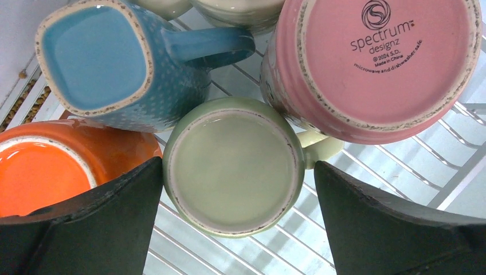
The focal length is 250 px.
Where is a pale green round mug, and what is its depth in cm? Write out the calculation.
Location: (229, 194)
Endpoints: (170, 136), (297, 198)
Apparent span = sqrt((297 - 170)^2 + (198 - 136)^2) = 141 px
Physical span ≈ 7.6 cm
Depth = focal length * physical span / apparent span = 250 * 7.6 / 141 = 13.5 cm
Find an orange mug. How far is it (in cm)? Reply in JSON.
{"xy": [51, 166], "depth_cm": 13.5}
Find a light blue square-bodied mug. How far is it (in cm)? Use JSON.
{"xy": [109, 63], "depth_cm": 11.0}
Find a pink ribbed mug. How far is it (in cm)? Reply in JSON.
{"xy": [372, 63], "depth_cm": 10.2}
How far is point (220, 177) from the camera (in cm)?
13.0
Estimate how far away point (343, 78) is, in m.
0.100
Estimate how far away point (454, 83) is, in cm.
9.9
